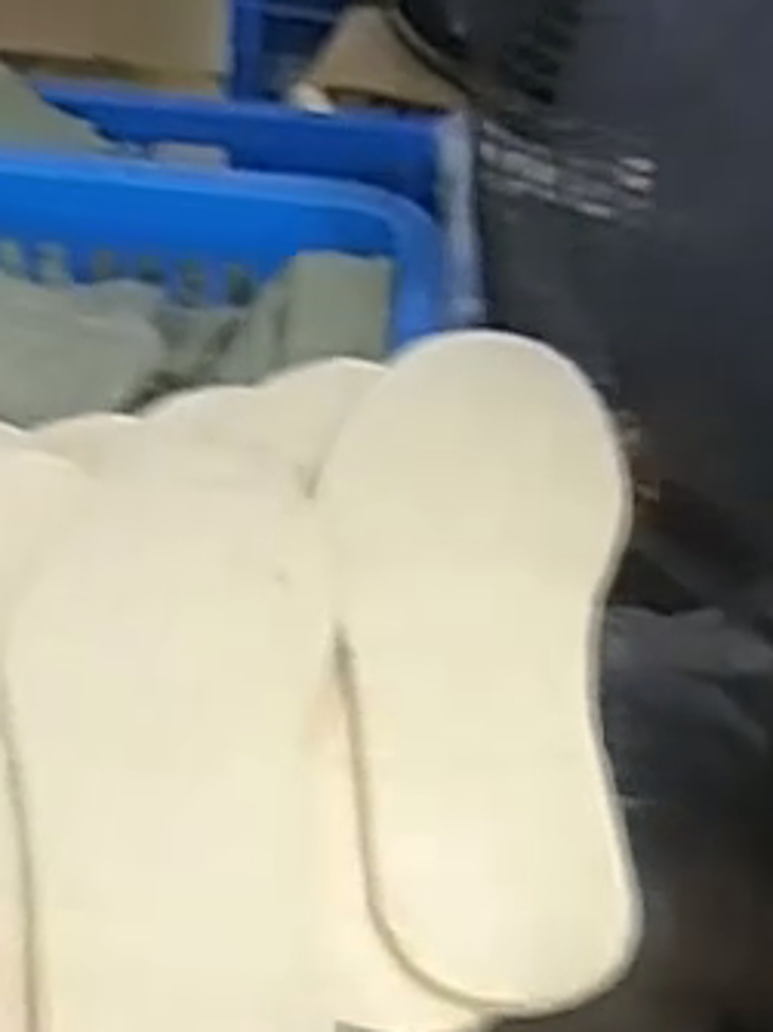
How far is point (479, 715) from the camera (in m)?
0.522
